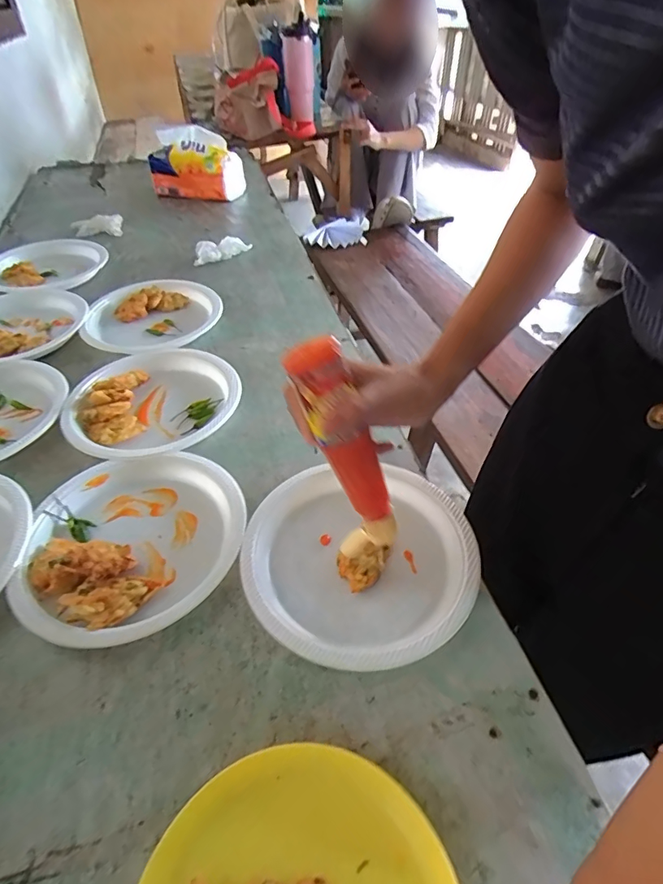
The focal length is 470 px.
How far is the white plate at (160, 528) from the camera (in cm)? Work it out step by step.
Edge pixels: (25, 551), (239, 551)
Actual span ≈ 20.4 cm
Span in the image = 239 - 25 = 214 px
Depth = focal length · actual span / span in the image = 470 · 20.4 / 214 = 44.8 cm
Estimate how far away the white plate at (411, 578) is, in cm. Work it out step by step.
Edge pixels: (239, 567), (480, 567)
Actual span ≈ 21.9 cm
Span in the image = 480 - 239 = 241 px
Depth = focal length · actual span / span in the image = 470 · 21.9 / 241 = 42.7 cm
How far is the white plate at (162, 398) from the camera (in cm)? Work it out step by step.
Edge pixels: (59, 421), (242, 391)
Actual span ≈ 23.9 cm
Span in the image = √((242 - 59)² + (421 - 391)²) = 185 px
Depth = focal length · actual span / span in the image = 470 · 23.9 / 185 = 60.7 cm
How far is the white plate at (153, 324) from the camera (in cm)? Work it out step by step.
Edge pixels: (80, 328), (223, 309)
Actual span ≈ 23.4 cm
Span in the image = √((223 - 80)² + (328 - 309)²) = 144 px
Depth = focal length · actual span / span in the image = 470 · 23.4 / 144 = 76.4 cm
